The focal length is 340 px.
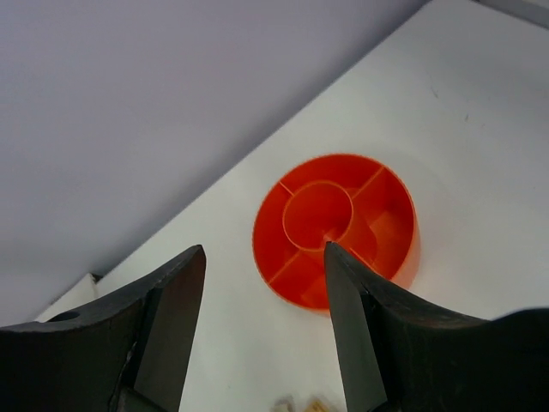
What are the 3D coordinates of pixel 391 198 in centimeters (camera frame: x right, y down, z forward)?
(10.7, -0.9, 31.3)

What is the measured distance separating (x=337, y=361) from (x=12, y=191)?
42.2 centimetres

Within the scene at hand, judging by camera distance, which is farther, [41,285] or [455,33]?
[41,285]

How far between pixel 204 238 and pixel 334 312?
0.375m

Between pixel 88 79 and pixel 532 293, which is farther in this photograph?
pixel 88 79

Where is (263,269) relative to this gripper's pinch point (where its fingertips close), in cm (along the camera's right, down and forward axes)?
(-0.6, 3.6, 15.6)

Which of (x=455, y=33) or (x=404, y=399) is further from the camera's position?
(x=455, y=33)

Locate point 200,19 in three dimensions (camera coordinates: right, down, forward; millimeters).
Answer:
(-83, -206, 366)

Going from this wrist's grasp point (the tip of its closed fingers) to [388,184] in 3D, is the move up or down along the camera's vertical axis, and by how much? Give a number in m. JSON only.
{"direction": "up", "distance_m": 0.041}

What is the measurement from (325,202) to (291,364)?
177mm

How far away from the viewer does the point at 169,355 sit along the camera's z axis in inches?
3.94

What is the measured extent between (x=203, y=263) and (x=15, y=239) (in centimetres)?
43.9

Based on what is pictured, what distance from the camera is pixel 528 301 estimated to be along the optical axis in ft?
0.938

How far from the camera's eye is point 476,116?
374 millimetres

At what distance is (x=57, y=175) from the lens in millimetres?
415

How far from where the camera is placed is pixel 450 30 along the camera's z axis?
1.430 feet

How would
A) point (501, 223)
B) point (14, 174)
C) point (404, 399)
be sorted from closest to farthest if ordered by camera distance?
point (404, 399), point (501, 223), point (14, 174)

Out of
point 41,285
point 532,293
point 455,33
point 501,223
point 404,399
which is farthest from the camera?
point 41,285

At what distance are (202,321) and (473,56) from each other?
465 mm

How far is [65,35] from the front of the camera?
12.68 inches

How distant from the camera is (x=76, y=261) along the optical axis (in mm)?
527

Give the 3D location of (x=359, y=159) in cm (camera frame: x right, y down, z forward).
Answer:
(7.5, -4.4, 30.5)

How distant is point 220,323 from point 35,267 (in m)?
0.306

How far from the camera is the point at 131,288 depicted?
0.315 feet

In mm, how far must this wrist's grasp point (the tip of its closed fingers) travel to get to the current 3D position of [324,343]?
238

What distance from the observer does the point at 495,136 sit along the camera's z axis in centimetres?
35.5

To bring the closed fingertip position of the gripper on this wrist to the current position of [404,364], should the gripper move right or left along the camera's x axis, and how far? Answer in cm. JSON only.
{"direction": "right", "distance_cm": 2.7}
